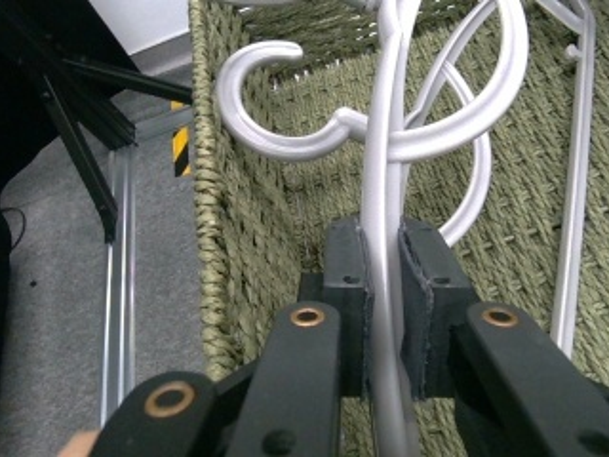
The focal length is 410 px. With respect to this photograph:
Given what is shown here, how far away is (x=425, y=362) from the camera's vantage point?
7.7cm

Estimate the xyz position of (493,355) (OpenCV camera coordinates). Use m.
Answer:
(0.029, 0.019, 0.061)

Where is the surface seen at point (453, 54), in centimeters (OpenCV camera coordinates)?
(8.0, -9.3, 21.5)

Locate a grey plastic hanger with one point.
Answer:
[387,179]

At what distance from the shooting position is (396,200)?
92mm

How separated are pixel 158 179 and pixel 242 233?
44.34 inches

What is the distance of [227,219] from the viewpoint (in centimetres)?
13.7

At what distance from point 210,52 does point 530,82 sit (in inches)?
7.86

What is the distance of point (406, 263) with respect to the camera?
0.087 m

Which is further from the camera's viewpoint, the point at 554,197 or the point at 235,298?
the point at 554,197

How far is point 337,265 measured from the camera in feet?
0.274

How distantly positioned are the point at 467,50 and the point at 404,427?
0.898 feet

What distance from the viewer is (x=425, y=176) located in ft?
0.805

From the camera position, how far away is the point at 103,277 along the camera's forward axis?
1.091 m

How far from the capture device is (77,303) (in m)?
1.074

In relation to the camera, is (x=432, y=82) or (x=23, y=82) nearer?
(x=432, y=82)

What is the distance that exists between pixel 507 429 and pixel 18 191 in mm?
1590

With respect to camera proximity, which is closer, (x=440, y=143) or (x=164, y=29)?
(x=440, y=143)
